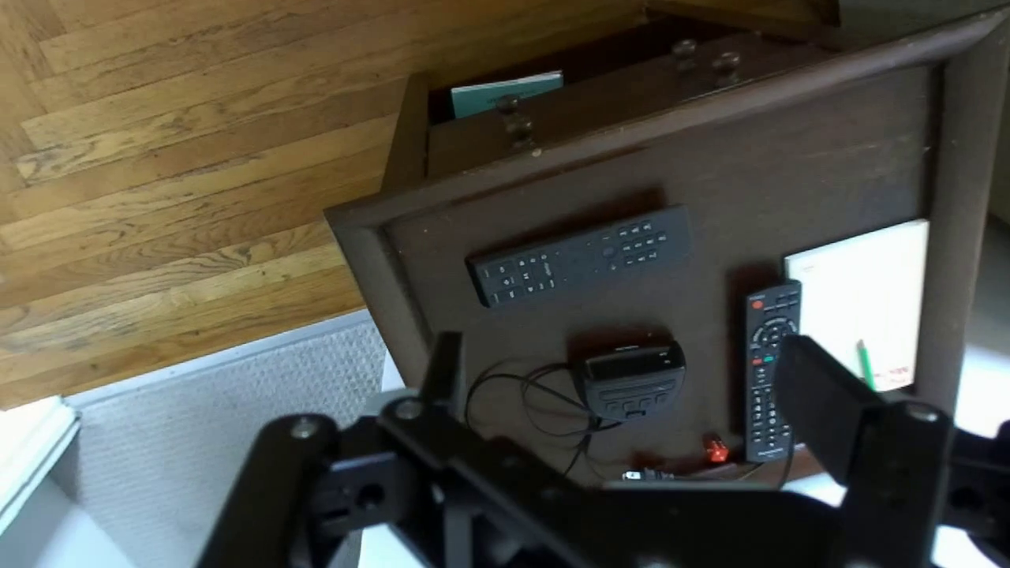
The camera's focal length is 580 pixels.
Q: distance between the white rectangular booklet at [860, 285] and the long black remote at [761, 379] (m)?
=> approximately 0.123 m
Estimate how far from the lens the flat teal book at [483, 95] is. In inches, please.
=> approximately 32.8 in
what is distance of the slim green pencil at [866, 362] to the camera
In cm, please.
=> approximately 56.8 cm
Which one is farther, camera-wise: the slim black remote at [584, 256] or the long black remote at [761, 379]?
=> the long black remote
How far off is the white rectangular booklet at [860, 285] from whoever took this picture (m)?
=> approximately 0.528 m
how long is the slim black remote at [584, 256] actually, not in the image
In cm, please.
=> approximately 17.5 cm
